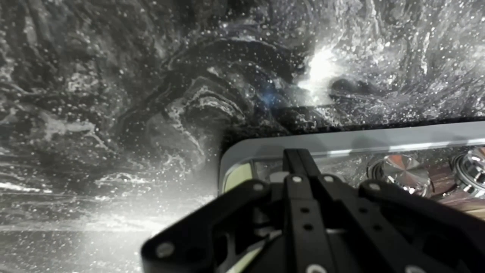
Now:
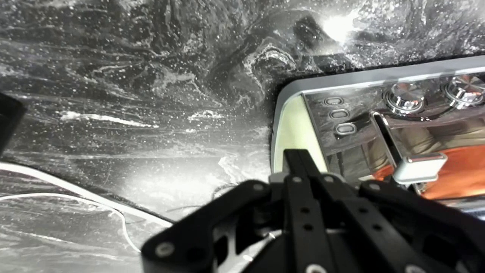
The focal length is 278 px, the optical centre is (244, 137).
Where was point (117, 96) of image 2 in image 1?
out of view
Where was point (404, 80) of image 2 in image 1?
[398, 149]
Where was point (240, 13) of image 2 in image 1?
[151, 38]
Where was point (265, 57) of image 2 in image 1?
[199, 104]
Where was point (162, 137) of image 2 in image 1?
[60, 205]
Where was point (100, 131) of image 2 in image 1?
out of view
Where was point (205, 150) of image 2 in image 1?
[128, 222]
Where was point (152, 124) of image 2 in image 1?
[41, 188]
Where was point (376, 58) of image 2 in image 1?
[359, 115]
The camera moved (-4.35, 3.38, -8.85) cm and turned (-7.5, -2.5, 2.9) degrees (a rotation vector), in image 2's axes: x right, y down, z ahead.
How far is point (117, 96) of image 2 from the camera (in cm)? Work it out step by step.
Same point in image 1: out of view, so can't triangulate
Depth by eye ≈ 28.5 cm
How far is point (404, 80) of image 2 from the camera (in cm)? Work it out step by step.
Same point in image 1: (398, 149)
Lens distortion: small
Without the rotation = (398, 149) rotated by (7.5, 2.5, -2.9) degrees = (415, 104)
Shift in y = 104 − 80 = 24 px
Pixels from centre = 104 − 137 = -33 px
Depth = (focal length × move down − pixels from centre × move ahead) / shift = (278 × 3.38 − (-33) × (-8.85)) / 24 = (939.64 − 292.05) / 24 = 647.59 / 24 = 27.0 cm
